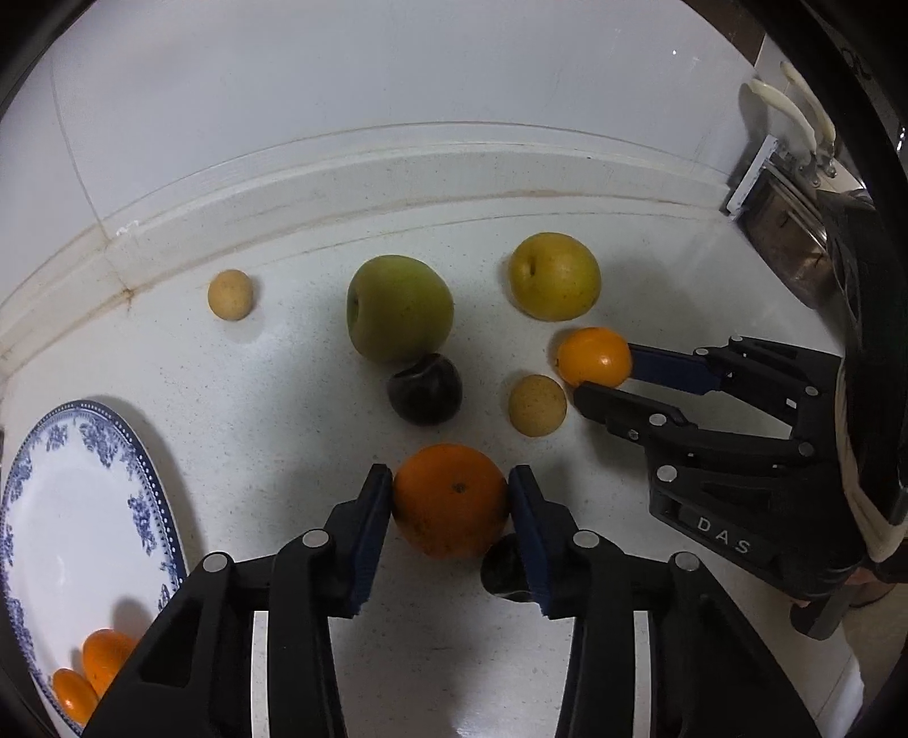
Can I get the width of the dark plum at (424, 389)? No need to be exact.

3 cm

Looking at the large orange at (450, 500), how wide is it?
(a) 4 cm
(b) 2 cm

(a) 4 cm

Give the depth of the yellow pear at (555, 277) relative to the camera.
(a) 29 cm
(b) 15 cm
(c) 4 cm
(d) 8 cm

(b) 15 cm

Find the distance between the large orange at (450, 500) and the camera.
(a) 26 cm
(b) 42 cm
(c) 16 cm
(d) 10 cm

(d) 10 cm

The green pear at (399, 307) — depth?
(a) 13 cm
(b) 9 cm
(c) 6 cm
(d) 4 cm

(a) 13 cm

